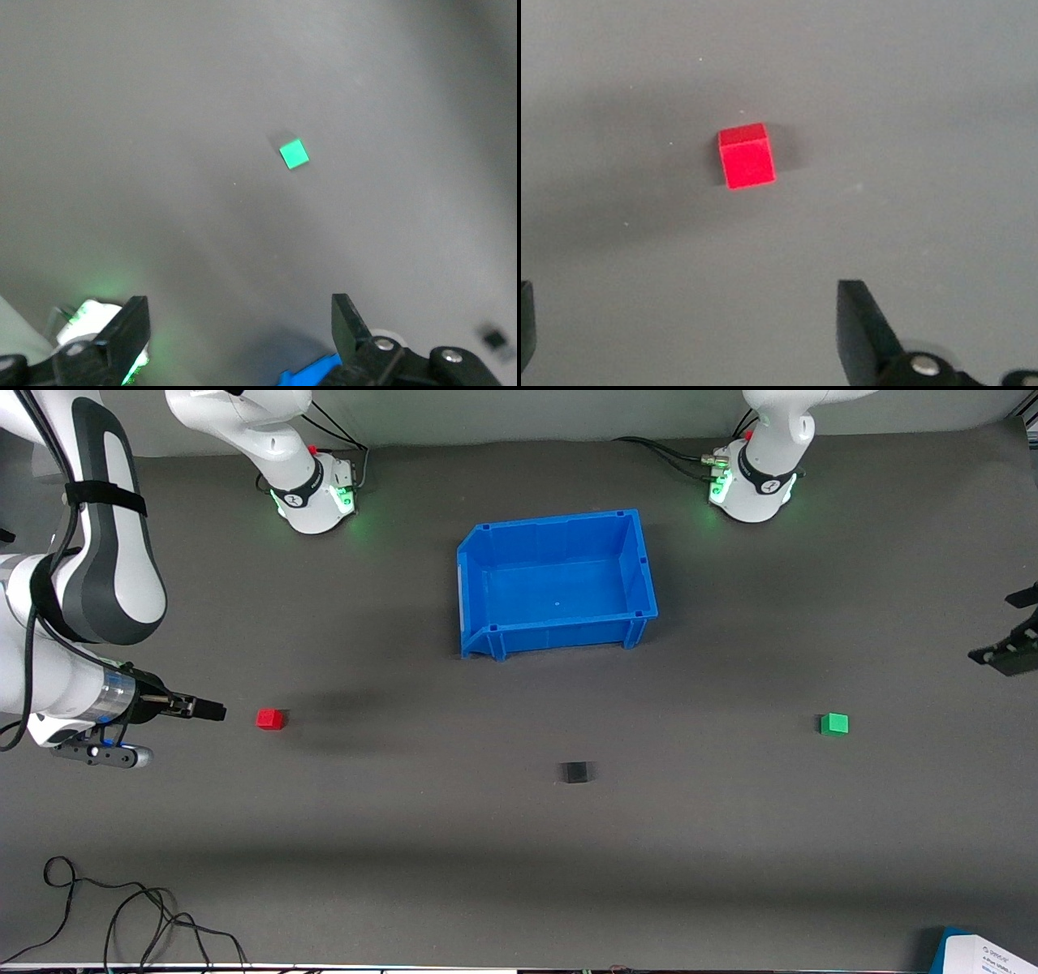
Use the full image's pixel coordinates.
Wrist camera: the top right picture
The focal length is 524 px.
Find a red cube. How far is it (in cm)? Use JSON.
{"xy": [747, 157], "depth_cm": 37.7}
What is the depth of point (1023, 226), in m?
0.435
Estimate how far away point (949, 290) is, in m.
0.453
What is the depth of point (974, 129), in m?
0.408
